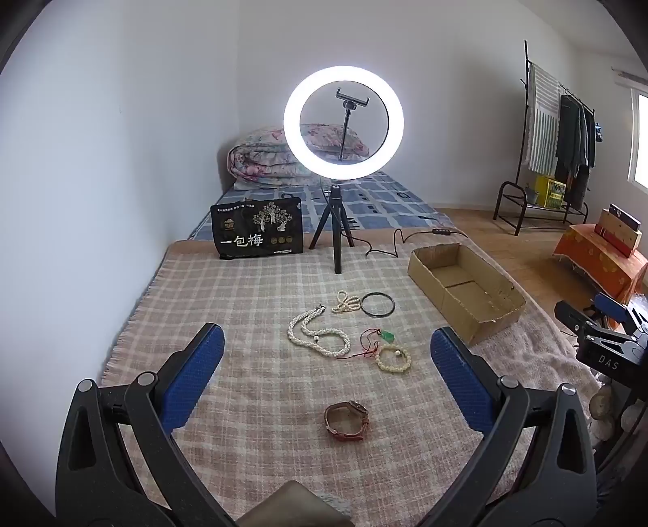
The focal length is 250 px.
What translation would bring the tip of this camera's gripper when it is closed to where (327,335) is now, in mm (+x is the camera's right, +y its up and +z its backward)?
(6, -106, -296)

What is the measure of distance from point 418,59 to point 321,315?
1.93 metres

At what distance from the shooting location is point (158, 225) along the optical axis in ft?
1.93

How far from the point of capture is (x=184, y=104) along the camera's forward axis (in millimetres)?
659

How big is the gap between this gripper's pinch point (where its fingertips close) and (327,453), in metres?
0.24

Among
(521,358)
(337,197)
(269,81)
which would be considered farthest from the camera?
(269,81)

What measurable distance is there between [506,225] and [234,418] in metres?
2.33

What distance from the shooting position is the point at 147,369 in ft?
1.05

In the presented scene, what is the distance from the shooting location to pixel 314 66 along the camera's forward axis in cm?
133.7

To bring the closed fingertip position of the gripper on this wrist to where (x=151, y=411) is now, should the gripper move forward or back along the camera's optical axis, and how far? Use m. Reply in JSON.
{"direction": "back", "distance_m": 0.080}

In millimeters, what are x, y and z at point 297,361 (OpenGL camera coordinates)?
(-43, -170, -374)

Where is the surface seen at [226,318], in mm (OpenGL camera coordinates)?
(-189, -121, -446)

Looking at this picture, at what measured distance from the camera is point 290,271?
59.1cm

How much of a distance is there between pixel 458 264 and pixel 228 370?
592 mm

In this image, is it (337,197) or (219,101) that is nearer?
(337,197)

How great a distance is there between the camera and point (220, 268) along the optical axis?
596 mm

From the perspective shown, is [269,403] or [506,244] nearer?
[269,403]

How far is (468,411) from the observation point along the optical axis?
0.219 feet

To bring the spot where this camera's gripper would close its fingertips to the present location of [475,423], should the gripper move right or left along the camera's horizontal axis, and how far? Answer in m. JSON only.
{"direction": "right", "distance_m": 0.053}

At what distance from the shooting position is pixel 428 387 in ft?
1.06

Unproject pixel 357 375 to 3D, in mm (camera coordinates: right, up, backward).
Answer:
(51, -184, -352)

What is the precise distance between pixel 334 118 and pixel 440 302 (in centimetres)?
153.1

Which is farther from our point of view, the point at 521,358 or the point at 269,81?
the point at 269,81

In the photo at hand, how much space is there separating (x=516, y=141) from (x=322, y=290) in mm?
2475

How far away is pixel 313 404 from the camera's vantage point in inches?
12.16

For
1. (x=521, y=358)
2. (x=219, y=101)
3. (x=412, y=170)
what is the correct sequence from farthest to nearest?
(x=412, y=170)
(x=219, y=101)
(x=521, y=358)

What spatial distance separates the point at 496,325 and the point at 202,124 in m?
1.19
